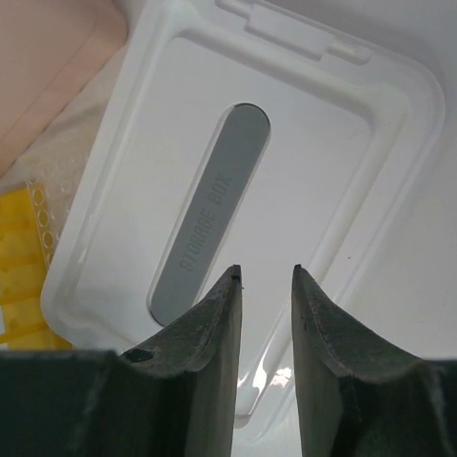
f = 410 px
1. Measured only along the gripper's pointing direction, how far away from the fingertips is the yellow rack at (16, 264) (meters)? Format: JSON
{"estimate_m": 0.128}
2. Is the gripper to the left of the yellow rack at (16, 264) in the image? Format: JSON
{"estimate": false}
